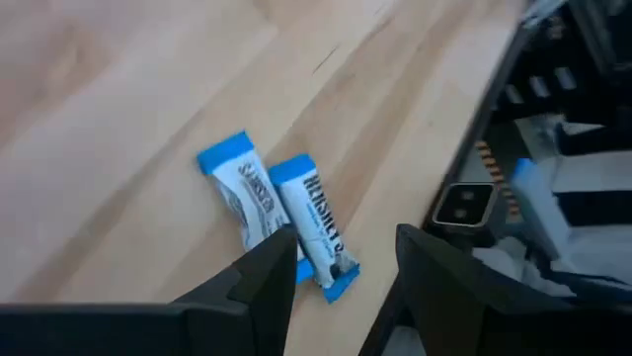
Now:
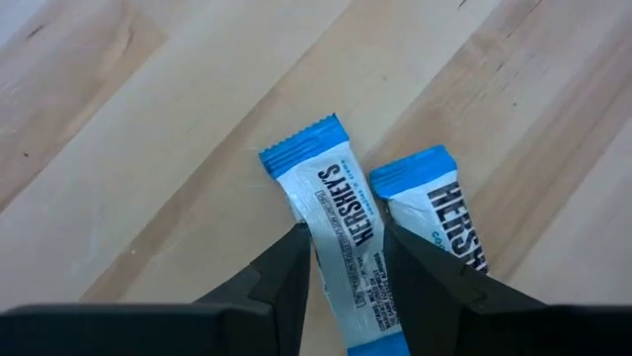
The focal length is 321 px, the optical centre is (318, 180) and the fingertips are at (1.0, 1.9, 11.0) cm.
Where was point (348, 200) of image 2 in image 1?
[258, 185]
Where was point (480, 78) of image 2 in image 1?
[325, 114]
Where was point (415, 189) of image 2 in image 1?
[295, 179]
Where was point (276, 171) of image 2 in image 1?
[209, 166]
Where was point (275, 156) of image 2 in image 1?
[208, 157]
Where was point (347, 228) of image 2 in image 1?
[260, 202]
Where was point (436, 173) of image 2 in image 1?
[305, 169]
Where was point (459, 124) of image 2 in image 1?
[315, 140]
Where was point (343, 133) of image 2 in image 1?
[250, 144]
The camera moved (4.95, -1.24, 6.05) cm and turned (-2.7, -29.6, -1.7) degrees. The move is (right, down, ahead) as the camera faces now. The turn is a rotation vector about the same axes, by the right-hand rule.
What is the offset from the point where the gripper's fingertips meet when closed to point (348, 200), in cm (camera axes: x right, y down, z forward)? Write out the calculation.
Same point in image 1: (258, 185)
Lens distortion: small
With the camera's turn undone = (258, 185) rotated by (2.7, 29.6, 1.7) degrees = (429, 170)
Parallax in x = 429 - 348 = 81 px
Pixels from centre = 429 - 318 = 111 px
Depth = (focal length × move right - pixels from centre × move ahead) / parallax = (321 × 4.95 - 111 × 6.05) / 81 = (1588.95 - 671.55) / 81 = 917.4 / 81 = 11.3 cm
Right of the camera = (x - centre x) × depth / focal length = (348 - 318) × 11.3 / 321 = 1.1 cm
Down from the camera = (y - centre y) × depth / focal length = (200 - 180) × 11.3 / 321 = 0.7 cm
Offset = (right, down, depth) - fingertips = (1.1, 0.7, 11.3) - (1.0, 1.9, 11.0) = (0.1, -1.2, 0.3) cm
Would the fingertips close on that exact spot? maybe
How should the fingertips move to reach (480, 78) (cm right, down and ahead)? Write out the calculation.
Same point in image 1: (325, 114)
Lens distortion: small, but the point shifts too little to triangulate reliably
Depth ≈ 13.1 cm
Right of the camera = (x - centre x) × depth / focal length = (480 - 318) × 13.1 / 321 = 6.6 cm
Down from the camera = (y - centre y) × depth / focal length = (78 - 180) × 13.1 / 321 = -4.2 cm
Offset = (right, down, depth) - fingertips = (6.6, -4.2, 13.1) - (1.0, 1.9, 11.0) = (5.6, -6.1, 2.1) cm
Would the fingertips close on that exact spot? no
